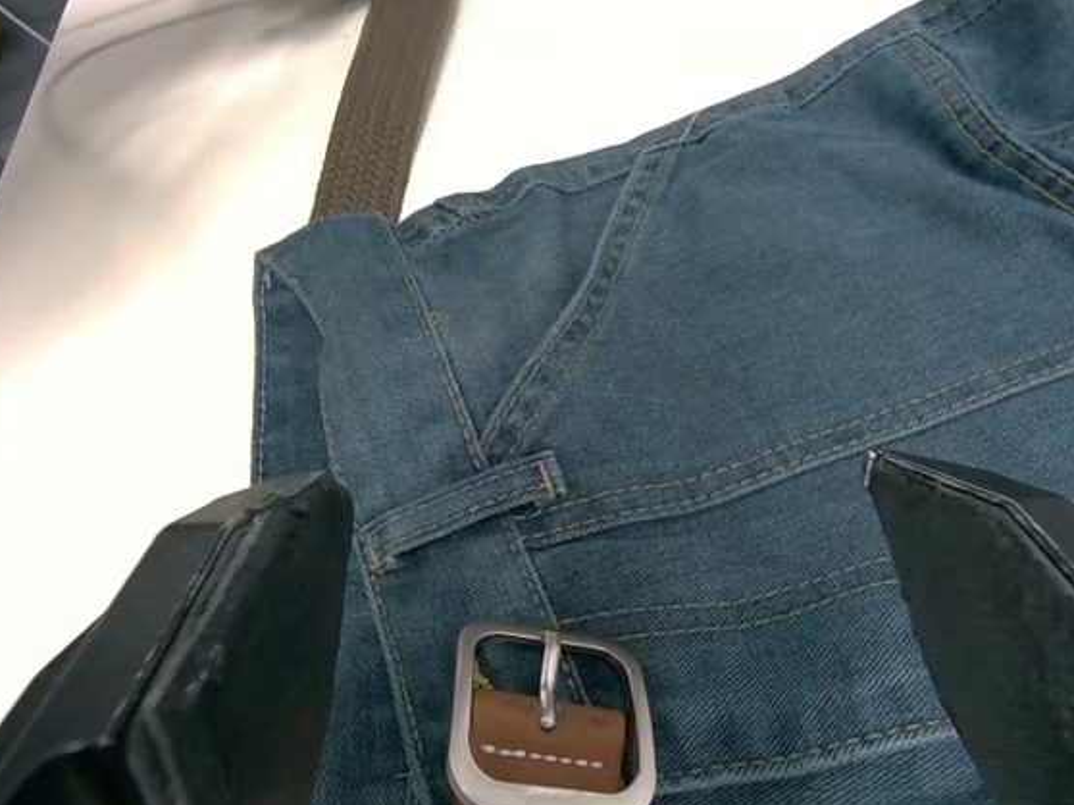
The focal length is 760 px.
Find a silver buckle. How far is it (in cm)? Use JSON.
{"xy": [489, 796], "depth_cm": 13.2}
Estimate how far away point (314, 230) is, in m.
0.256
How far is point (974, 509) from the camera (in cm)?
7.7
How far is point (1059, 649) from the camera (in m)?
0.065
